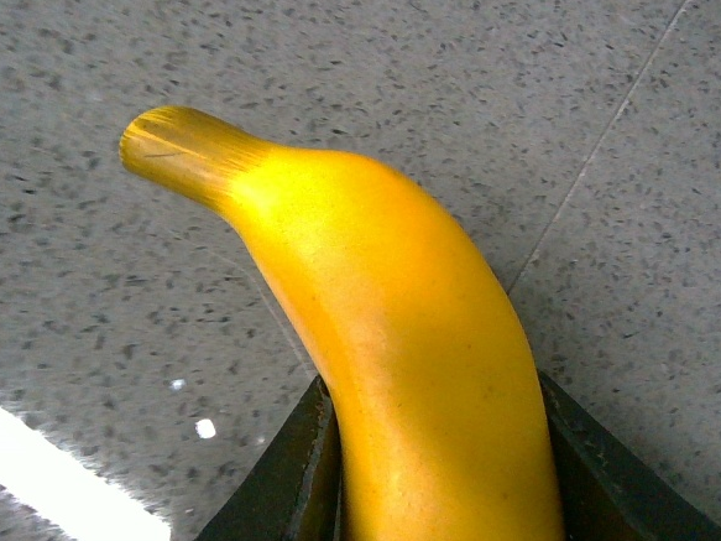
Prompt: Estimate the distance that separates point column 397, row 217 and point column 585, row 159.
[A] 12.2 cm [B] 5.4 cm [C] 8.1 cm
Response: [C]

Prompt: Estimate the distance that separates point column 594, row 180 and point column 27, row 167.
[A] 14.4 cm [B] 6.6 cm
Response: [A]

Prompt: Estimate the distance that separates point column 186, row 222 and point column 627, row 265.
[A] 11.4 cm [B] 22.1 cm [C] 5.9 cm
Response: [A]

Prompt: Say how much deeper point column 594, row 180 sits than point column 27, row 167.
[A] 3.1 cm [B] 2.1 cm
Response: [B]

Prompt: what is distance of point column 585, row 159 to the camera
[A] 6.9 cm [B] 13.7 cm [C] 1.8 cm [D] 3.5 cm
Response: [B]

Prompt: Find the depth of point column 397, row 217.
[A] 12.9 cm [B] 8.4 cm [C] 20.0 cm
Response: [B]

